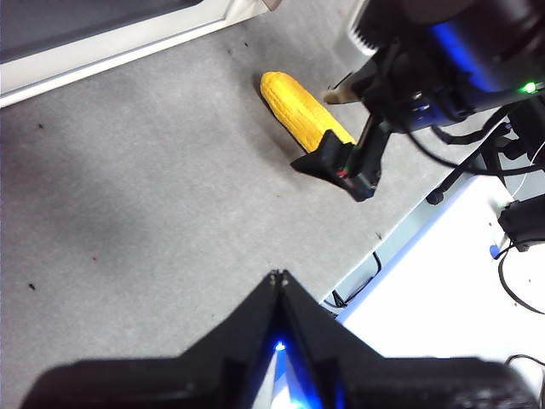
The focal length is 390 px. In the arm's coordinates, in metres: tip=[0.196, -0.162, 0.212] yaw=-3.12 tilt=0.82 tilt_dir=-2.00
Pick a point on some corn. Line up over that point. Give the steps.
Corn: at (294, 107)
Where the gripper would land: (169, 331)
Gap right in the picture ≈ 0.096 m
Gap up in the picture ≈ 0.210 m
Picture right, in the arm's axes = (cos(yaw), sin(yaw)) = (cos(-3.12), sin(-3.12)) = (-1.000, -0.022)
Picture up, in the arm's axes = (-sin(yaw), cos(yaw)) = (0.022, -1.000)
Move = gap right * picture right + gap up * picture up = 0.096 * (-1.000, -0.022) + 0.210 * (0.022, -1.000) = (-0.091, -0.212) m
Target = tip + move = (0.196, -0.162) + (-0.091, -0.212) = (0.105, -0.374) m
Distance to move = sqrt((-0.091)^2 + (-0.212)^2) = 0.231 m
Already lined up (within 0.02 m)? 0.231 >= 0.02, so no
